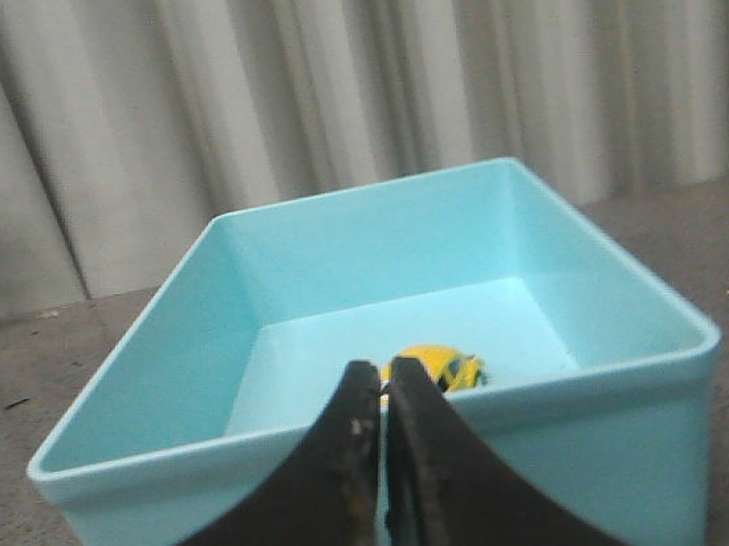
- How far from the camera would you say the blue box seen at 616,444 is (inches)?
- 8.8 inches.
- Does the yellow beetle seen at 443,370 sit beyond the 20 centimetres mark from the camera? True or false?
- True.
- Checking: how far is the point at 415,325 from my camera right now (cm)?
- 47.2 centimetres.
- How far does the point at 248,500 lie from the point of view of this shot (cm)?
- 6.9 centimetres.
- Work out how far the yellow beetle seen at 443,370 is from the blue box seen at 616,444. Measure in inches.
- 5.3 inches.
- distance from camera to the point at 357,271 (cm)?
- 50.6 centimetres.
